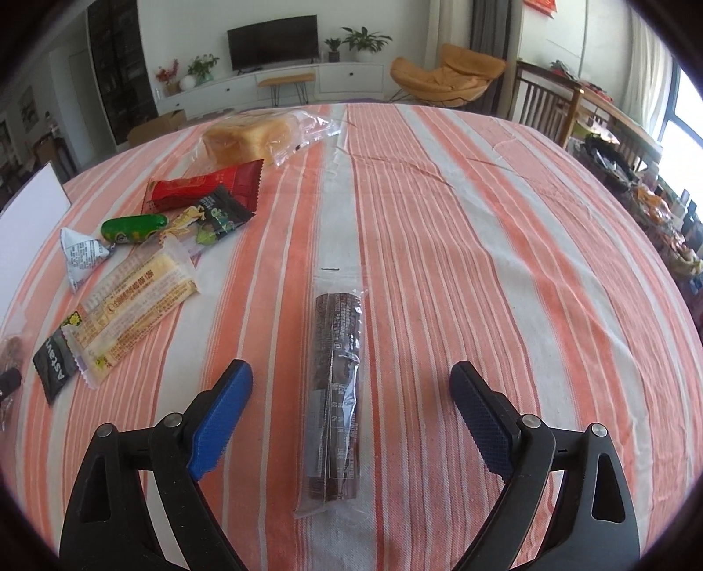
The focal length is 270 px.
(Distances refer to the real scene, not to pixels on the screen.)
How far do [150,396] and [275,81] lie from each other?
259.0 centimetres

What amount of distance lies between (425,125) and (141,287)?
1.230 ft

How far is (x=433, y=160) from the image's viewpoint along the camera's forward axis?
0.242 metres

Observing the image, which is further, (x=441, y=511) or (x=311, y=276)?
(x=311, y=276)

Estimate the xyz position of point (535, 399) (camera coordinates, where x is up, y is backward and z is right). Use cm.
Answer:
(-5.5, -10.2, 9.3)

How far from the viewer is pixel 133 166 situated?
30.2 cm

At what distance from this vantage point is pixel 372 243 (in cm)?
16.7

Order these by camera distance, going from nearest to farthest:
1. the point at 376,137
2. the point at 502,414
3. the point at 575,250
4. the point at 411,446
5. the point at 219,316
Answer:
the point at 502,414
the point at 411,446
the point at 219,316
the point at 575,250
the point at 376,137

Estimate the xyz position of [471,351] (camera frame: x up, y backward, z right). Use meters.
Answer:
(-0.030, -0.121, 0.061)

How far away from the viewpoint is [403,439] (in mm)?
98

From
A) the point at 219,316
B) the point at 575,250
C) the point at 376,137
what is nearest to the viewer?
the point at 219,316

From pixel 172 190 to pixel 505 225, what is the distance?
0.272 m

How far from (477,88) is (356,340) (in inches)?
74.34

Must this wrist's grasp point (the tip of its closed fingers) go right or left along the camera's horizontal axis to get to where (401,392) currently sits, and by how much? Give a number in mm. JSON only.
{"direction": "right", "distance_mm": 23}

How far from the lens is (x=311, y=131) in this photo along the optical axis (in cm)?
22.3

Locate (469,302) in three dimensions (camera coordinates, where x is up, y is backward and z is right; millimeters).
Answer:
(-7, -139, 68)

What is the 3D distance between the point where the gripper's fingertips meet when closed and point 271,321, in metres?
0.045

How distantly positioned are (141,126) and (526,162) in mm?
3054

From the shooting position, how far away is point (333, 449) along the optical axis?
8.3cm

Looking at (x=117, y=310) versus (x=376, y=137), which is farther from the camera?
(x=376, y=137)

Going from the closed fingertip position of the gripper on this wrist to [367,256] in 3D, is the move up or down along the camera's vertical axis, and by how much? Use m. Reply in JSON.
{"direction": "up", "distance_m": 0.056}

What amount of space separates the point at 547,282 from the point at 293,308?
0.532 feet

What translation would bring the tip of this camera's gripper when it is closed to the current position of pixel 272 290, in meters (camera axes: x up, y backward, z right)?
(0.036, -0.017, -0.043)

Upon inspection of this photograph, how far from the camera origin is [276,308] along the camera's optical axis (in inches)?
5.47

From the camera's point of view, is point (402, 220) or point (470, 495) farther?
point (402, 220)

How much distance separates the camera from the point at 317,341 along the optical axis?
11.6 cm

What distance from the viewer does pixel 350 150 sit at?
0.254m
